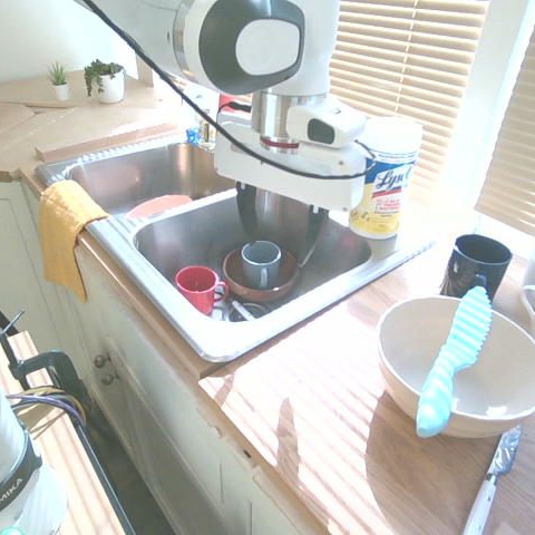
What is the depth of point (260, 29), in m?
0.368
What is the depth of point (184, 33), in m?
0.376
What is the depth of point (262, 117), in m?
0.472
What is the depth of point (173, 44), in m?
0.396
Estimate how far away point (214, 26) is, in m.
0.356
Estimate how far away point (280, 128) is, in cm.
46.8
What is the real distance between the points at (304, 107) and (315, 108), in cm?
1.2
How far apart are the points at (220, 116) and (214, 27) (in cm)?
19.7
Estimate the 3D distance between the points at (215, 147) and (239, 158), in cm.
3.8
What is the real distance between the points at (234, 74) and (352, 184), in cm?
17.5
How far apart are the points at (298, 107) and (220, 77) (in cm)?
10.3
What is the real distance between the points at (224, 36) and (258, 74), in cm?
4.4
